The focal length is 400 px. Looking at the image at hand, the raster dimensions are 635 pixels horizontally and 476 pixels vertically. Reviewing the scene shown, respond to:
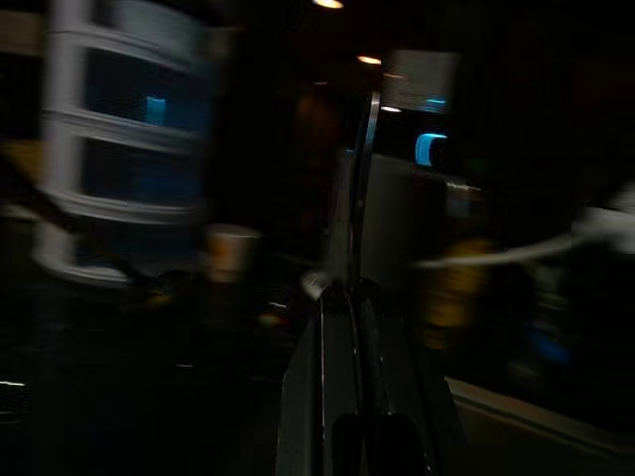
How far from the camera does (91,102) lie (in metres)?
0.503

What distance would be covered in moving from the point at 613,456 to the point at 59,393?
0.527 m

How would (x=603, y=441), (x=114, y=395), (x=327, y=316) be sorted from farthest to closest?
(x=603, y=441) → (x=114, y=395) → (x=327, y=316)

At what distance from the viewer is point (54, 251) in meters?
0.519

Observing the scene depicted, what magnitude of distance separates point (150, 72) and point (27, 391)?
38.5cm

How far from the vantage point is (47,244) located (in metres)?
0.523

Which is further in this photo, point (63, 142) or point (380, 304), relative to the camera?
point (63, 142)

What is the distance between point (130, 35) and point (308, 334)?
0.528m

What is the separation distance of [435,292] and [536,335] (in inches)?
5.01

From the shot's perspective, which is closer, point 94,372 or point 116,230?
point 94,372

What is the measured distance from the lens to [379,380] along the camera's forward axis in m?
0.072

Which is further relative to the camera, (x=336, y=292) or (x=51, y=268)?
(x=51, y=268)

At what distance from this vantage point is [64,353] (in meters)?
0.363

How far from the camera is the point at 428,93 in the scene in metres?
0.550

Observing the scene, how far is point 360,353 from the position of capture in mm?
79

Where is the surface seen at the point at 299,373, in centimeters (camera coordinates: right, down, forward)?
(-0.4, 2.7, 7.9)

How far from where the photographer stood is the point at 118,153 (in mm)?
539

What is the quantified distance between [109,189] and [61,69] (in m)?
0.155

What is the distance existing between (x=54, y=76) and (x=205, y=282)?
328 mm

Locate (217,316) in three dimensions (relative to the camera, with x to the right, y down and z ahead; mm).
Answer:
(-123, 103, 499)

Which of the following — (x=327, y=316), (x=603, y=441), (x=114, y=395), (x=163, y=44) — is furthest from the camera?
(x=163, y=44)

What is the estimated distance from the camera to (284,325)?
0.510 meters

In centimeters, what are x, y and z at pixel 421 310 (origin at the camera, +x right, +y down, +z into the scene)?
(14.3, 10.6, 55.3)
